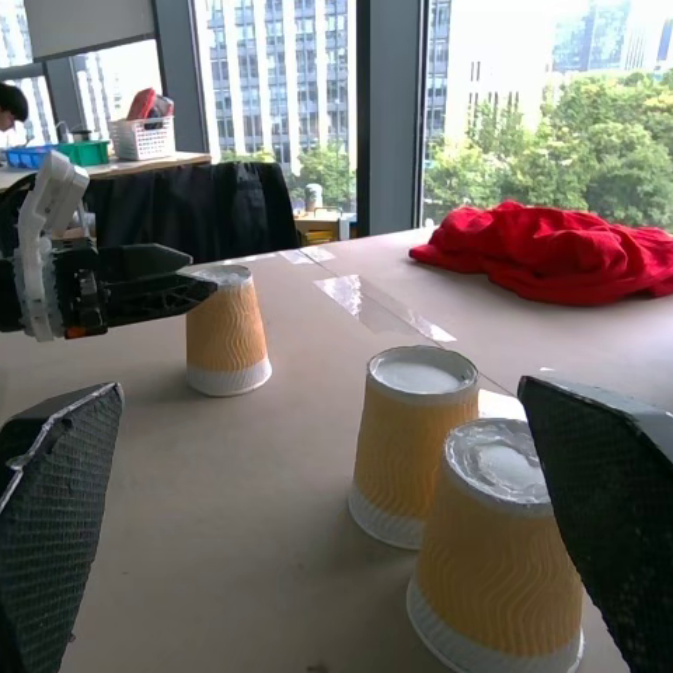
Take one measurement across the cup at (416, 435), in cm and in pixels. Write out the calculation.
Actual size ≈ 10.3 cm
Opposite edges: (400, 546), (429, 346)
Size in the image = √((429 − 400)² + (546 − 346)²) = 202 px
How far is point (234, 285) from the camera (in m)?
0.389
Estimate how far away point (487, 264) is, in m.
0.625
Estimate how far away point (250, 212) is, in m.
1.183
